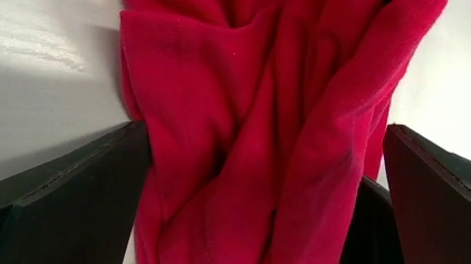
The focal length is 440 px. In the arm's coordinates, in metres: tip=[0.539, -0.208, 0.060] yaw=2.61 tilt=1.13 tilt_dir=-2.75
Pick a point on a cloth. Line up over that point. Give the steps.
Cloth: at (274, 31)
Going straight down, the gripper lands at: (263, 131)
Gap right in the picture ≈ 0.006 m
Gap up in the picture ≈ 0.035 m
Picture right, in the arm's axes = (cos(yaw), sin(yaw)) = (cos(2.61), sin(2.61)) = (-0.862, 0.507)
Picture up, in the arm's axes = (-sin(yaw), cos(yaw)) = (-0.507, -0.862)
Move = gap right × picture right + gap up × picture up = 0.006 × (-0.862, 0.507) + 0.035 × (-0.507, -0.862) = (-0.023, -0.027) m
New position = tip + move = (0.539, -0.208) + (-0.023, -0.027) = (0.516, -0.235) m
Length of the move = √((-0.023)² + (-0.027)²) = 0.035 m
Lined up before moving (within 0.02 m)? 0.035 ≥ 0.02, so no
